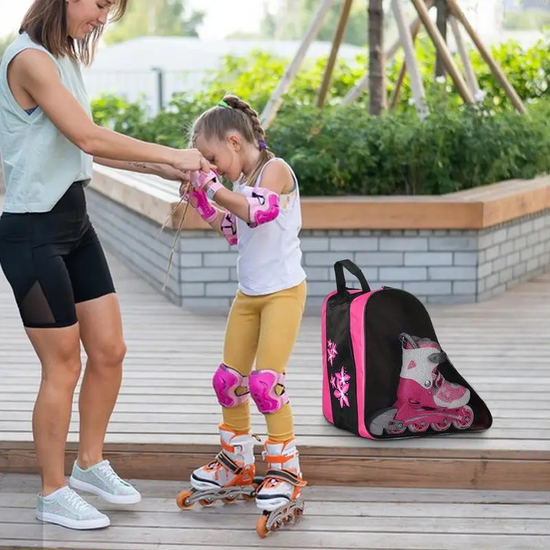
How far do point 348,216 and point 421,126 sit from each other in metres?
1.17

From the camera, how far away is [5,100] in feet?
13.9

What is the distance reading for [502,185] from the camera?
32.2 feet

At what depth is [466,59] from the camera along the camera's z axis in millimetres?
12155

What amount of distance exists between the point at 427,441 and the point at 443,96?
20.6 feet

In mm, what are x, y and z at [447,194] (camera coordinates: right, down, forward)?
(945, -438, 9061)

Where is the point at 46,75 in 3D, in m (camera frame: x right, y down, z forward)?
(-0.57, -0.50, 4.13)

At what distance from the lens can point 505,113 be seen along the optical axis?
10688mm

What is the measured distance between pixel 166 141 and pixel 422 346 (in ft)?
21.5

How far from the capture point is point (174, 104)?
1326 centimetres

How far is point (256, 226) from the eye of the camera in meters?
4.59

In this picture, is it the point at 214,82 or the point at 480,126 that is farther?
the point at 214,82

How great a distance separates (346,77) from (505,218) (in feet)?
21.0

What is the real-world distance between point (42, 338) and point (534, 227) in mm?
5921

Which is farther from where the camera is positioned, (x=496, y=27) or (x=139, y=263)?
(x=496, y=27)

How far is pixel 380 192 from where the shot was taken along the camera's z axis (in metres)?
9.39

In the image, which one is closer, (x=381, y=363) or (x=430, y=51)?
(x=381, y=363)

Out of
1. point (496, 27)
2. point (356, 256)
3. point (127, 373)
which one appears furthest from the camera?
point (496, 27)

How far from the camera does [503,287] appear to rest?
9.34 meters

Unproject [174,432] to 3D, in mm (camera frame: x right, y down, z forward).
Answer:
(-326, 511, 5398)

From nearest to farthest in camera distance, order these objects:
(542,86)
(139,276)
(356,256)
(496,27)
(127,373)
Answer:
(127,373)
(356,256)
(139,276)
(542,86)
(496,27)

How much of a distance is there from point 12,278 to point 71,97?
0.54 metres

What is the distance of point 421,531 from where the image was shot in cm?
466
